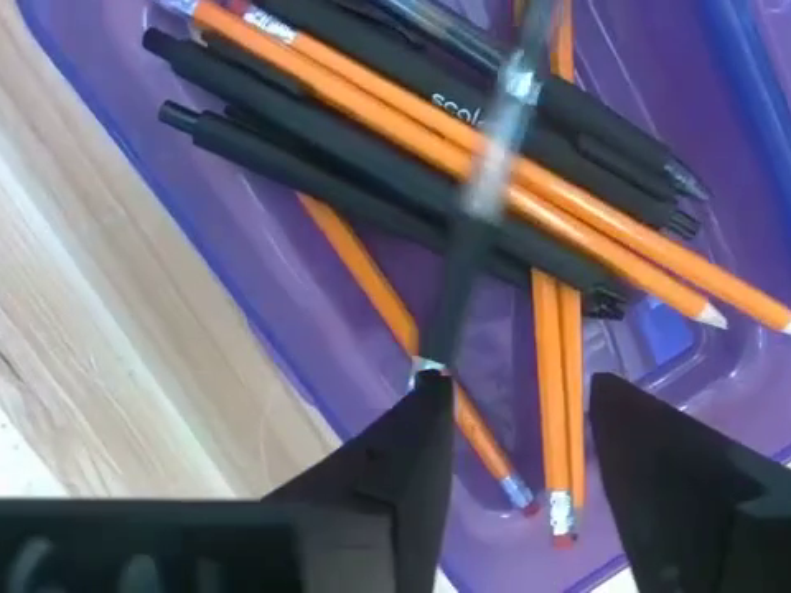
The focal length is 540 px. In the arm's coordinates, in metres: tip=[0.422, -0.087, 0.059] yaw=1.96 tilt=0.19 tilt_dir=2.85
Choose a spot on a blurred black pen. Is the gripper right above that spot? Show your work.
Blurred black pen: pixel (480, 198)
Spot straight below the gripper: (479, 314)
Error right in the picture ≈ -0.004 m
Error up in the picture ≈ 0.037 m
Picture right, in the arm's axes = (cos(yaw), sin(yaw)) = (cos(1.96), sin(1.96)) = (-0.379, 0.925)
Picture up, in the arm's axes = (-sin(yaw), cos(yaw)) = (-0.925, -0.379)
Move = error right × picture right + error up × picture up = -0.004 × (-0.379, 0.925) + 0.037 × (-0.925, -0.379) = (-0.033, -0.018) m
New position = tip + move = (0.422, -0.087) + (-0.033, -0.018) = (0.389, -0.105) m
Distance to move = √((-0.033)² + (-0.018)²) = 0.038 m
Lined up (within 0.02 m)? 0.038 ≥ 0.02, so no
